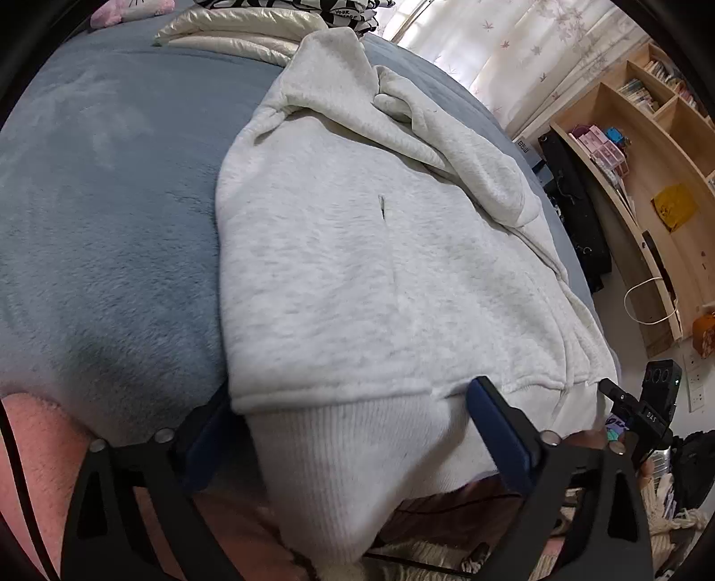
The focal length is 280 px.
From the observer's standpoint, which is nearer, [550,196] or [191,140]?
[191,140]

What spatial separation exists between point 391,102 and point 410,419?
1.132 feet

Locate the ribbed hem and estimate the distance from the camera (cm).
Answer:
[358,452], 8.0 cm

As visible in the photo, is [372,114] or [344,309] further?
[372,114]

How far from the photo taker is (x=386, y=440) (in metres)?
0.087

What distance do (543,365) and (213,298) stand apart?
21.3cm

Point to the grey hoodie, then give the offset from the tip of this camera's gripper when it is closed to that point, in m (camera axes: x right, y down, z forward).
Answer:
[358,268], offset (0.001, -0.050, -0.014)

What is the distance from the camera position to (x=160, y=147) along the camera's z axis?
122 mm

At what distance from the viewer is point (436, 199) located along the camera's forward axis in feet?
0.761

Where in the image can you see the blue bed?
(98,224)

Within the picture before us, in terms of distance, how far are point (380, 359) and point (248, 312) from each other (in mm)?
48

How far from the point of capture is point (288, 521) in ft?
0.247

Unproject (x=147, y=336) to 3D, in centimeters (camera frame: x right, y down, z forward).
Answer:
(-8.6, 1.3, 8.9)

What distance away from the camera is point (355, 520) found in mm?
75

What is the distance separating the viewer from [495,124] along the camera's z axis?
2.853 feet

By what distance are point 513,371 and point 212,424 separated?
168 mm

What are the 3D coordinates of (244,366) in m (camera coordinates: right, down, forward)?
(-0.036, 0.020, 0.082)

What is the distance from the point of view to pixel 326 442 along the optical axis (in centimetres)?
7.7

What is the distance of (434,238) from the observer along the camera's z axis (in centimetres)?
19.4

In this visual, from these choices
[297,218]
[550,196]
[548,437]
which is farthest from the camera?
[550,196]
